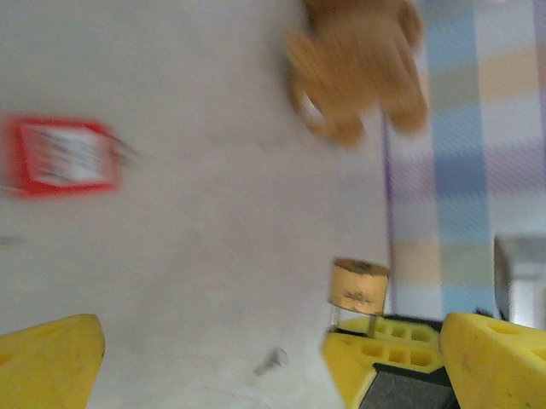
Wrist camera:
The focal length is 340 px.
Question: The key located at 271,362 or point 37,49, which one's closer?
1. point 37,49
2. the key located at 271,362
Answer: 1.

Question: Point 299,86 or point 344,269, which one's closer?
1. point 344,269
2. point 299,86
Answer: 1.

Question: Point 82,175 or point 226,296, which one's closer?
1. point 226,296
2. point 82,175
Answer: 2.

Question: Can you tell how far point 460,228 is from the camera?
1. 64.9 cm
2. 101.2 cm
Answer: 1.

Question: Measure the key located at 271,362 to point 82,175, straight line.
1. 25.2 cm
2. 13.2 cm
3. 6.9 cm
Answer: 1.

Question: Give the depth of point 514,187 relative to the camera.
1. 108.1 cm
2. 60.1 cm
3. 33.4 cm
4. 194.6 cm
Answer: 2.

